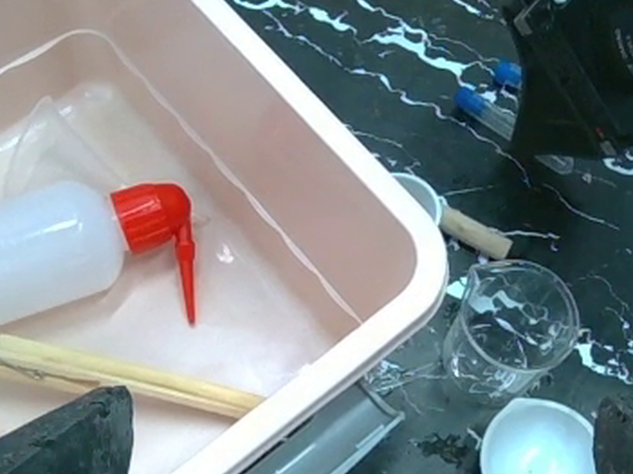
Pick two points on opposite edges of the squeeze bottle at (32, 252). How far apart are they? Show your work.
Physical size ≈ 6.0 cm
Edge pixels: (32, 192), (34, 313)
Size in the image = √((34 − 32)² + (313 − 192)²) = 121 px
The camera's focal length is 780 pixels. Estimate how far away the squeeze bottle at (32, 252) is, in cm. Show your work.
Depth = focal length × physical size ÷ size in the image = 780 × 6.0 ÷ 121 = 38.7 cm
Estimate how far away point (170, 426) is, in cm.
40.1
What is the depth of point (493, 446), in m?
0.40
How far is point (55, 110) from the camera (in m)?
0.46
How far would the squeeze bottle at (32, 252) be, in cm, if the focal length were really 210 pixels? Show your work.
Depth = focal length × physical size ÷ size in the image = 210 × 6.0 ÷ 121 = 10.4 cm
